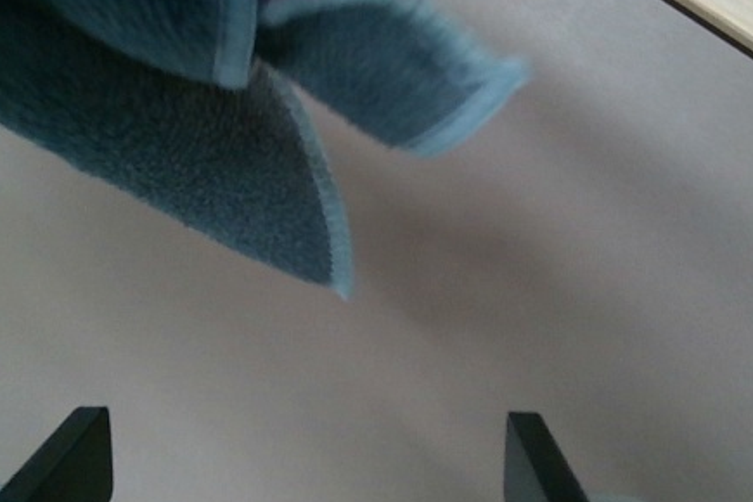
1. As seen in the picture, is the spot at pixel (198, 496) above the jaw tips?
no
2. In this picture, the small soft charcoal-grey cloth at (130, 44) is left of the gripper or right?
left
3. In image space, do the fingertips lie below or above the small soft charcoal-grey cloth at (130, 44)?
below
